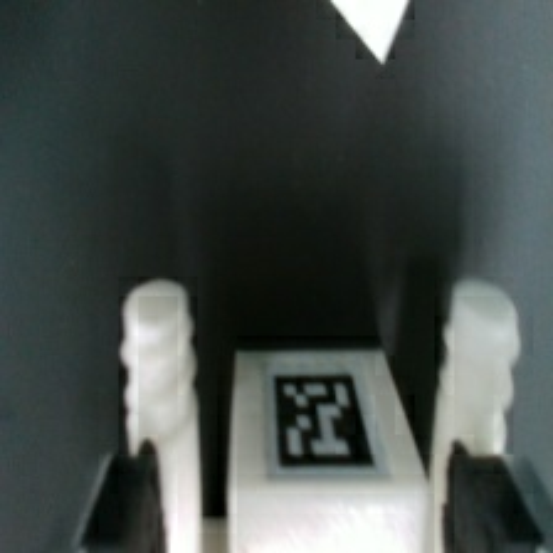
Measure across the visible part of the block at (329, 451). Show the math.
Physical size ≈ 3.3 cm
Edges: (230, 451), (415, 451)
Size in pixels = 415 - 230 = 185 px
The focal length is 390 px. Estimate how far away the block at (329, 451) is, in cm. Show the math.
Distance from the camera = focal length × physical size / size in pixels = 390 × 3.3 / 185 = 7.0 cm
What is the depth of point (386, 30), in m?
0.09
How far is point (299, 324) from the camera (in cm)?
10.4
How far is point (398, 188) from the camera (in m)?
0.10
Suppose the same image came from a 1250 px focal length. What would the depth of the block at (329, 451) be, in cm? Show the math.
Distance from the camera = focal length × physical size / size in pixels = 1250 × 3.3 / 185 = 22.3 cm
